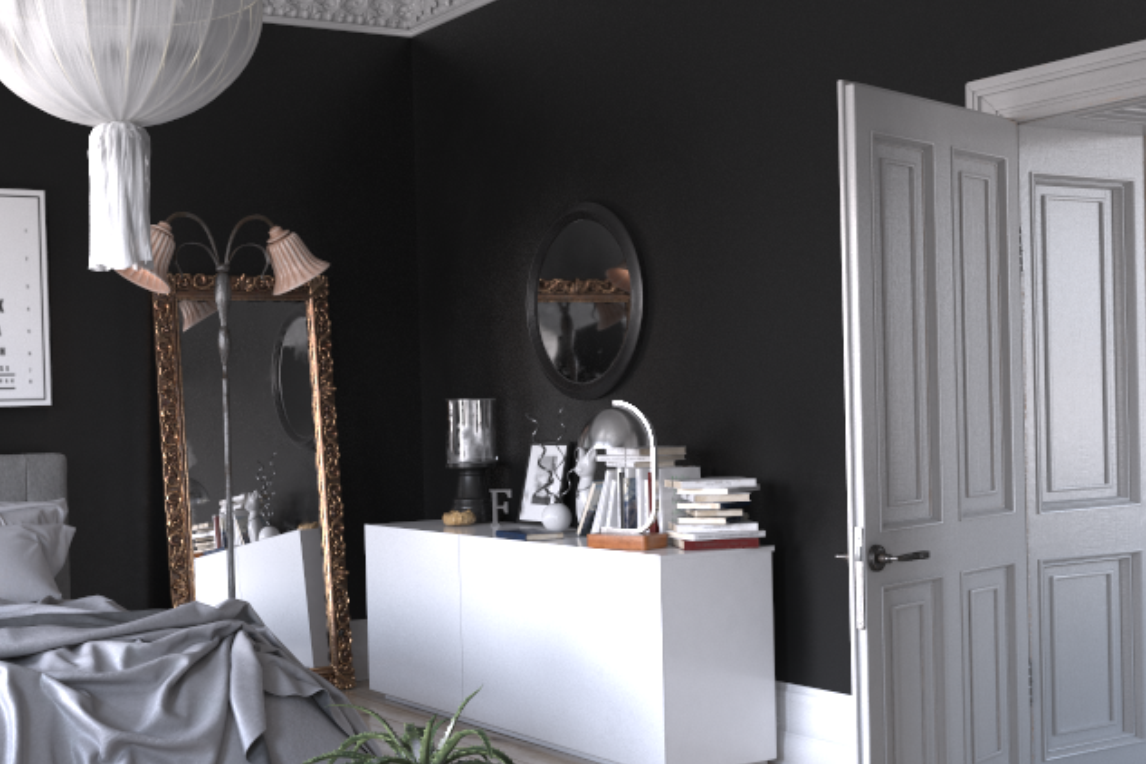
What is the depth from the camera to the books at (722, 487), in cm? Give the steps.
Edge pixels: (676, 486), (758, 486)
Real size across the line of sight ≈ 32.5 cm
Size in the image = 758 - 676 = 82 px
Focal length ≈ 1610 px
Distance = focal length * real size / size in the image = 1610 * 32.5 / 82 = 638.1 cm
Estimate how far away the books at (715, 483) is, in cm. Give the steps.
Edge pixels: (672, 486), (757, 483)
Real size across the line of sight ≈ 33.8 cm
Size in the image = sqrt((757 - 672)^2 + (486 - 483)^2) = 85 px
Distance = focal length * real size / size in the image = 1610 * 33.8 / 85 = 640.2 cm
